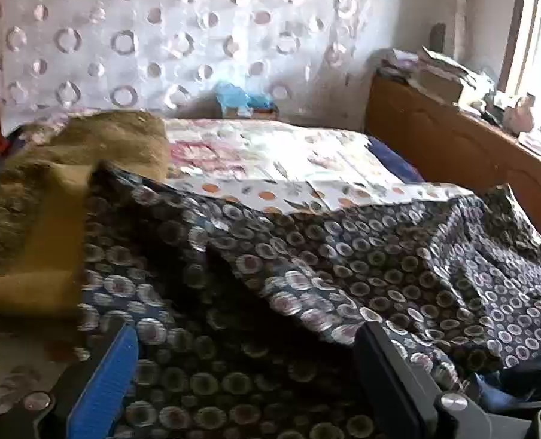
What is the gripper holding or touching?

It appears to be touching the dark ring-patterned cloth, but whether it is gripping it isn't clear.

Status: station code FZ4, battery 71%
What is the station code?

FZ4

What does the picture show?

A dark cloth with a pale ring pattern is spread out in front of a gripper, with an olive-brown folded fabric to the left and a cluttered wooden surface at the back right.

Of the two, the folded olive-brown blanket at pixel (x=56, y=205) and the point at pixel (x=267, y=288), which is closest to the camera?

the point at pixel (x=267, y=288)

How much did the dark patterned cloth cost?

Can't tell from the photo.

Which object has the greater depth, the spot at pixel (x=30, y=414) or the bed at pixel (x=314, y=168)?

the bed at pixel (x=314, y=168)

